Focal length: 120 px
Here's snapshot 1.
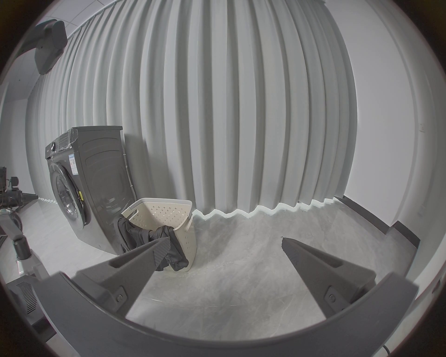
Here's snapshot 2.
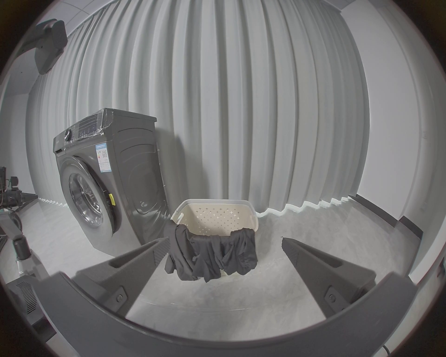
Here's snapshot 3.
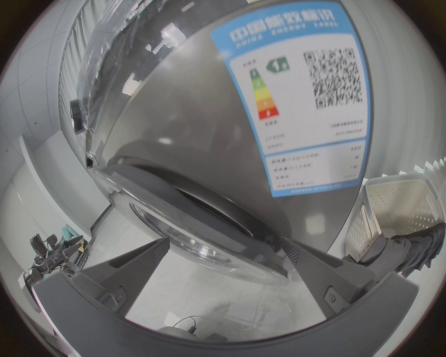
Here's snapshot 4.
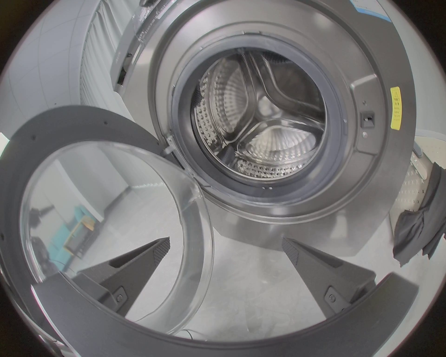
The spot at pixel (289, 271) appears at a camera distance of 13.3 inches.
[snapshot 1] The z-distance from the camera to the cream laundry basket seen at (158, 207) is 27.5 inches.
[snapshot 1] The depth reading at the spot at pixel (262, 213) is 43.4 inches.
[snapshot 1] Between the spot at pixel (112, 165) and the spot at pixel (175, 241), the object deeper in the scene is the spot at pixel (112, 165).
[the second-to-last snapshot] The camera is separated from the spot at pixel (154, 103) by 2.7 inches.
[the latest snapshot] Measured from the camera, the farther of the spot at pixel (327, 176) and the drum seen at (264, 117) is the drum seen at (264, 117).
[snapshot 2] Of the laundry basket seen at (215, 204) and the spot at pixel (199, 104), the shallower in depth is the laundry basket seen at (215, 204).
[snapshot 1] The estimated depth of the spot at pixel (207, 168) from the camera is 37.8 inches.
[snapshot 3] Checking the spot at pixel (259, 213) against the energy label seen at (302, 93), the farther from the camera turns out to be the spot at pixel (259, 213).
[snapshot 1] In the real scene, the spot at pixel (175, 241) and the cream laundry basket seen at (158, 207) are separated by 13.8 inches, point to point.
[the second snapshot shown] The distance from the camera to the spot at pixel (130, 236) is 18.3 inches.
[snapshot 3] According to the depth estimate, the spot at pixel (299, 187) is 3.0 inches from the camera.
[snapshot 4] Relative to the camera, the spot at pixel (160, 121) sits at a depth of 10.3 inches.
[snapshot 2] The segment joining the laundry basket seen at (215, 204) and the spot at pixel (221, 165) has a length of 13.4 inches.
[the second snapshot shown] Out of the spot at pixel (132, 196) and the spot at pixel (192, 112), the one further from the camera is the spot at pixel (192, 112).
